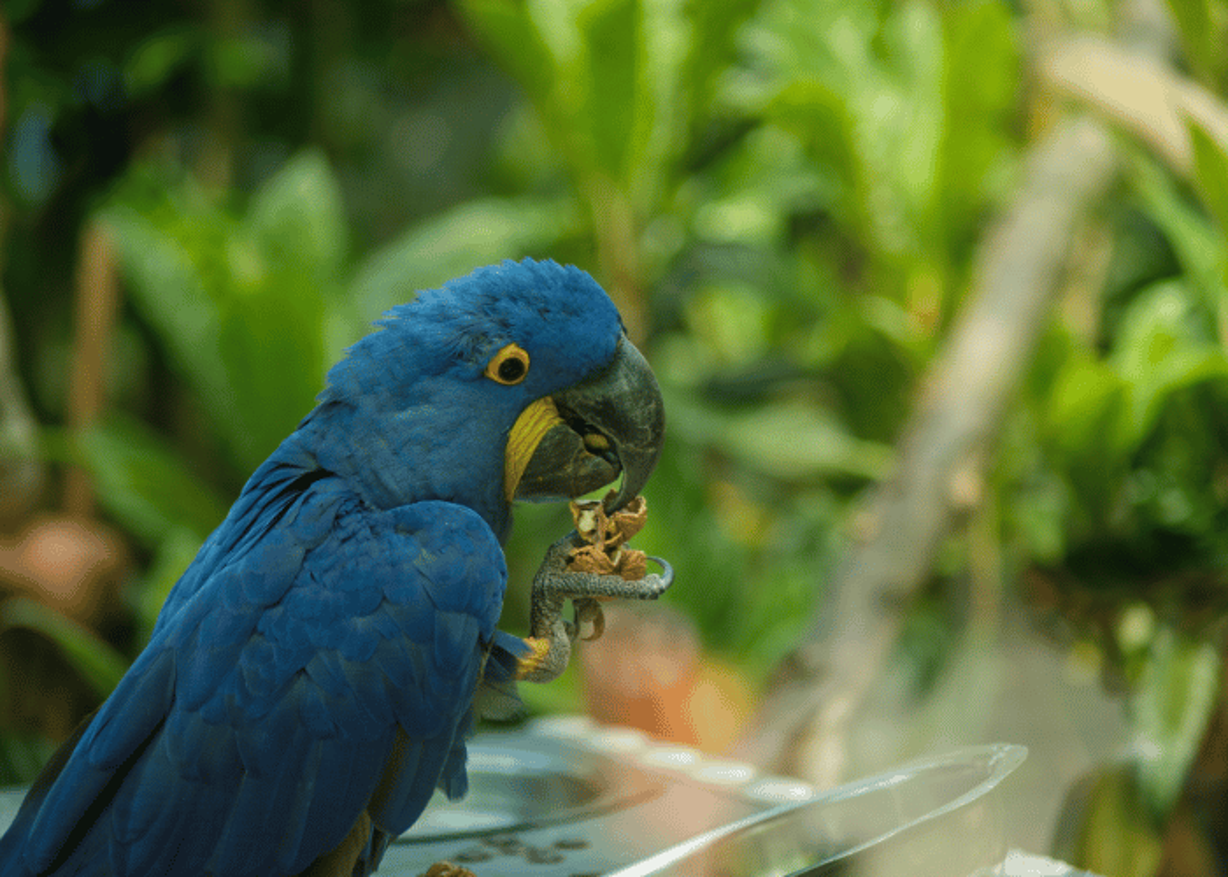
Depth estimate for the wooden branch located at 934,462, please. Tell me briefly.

Approximately 1.132 metres.

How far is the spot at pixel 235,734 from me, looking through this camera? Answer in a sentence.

The spot at pixel 235,734 sits about 0.637 metres away.

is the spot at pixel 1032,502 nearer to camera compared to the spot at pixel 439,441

no

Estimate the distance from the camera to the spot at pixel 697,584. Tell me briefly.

Roughly 1.373 metres from the viewpoint.

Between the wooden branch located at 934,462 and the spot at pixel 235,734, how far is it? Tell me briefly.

Roughly 0.653 metres.

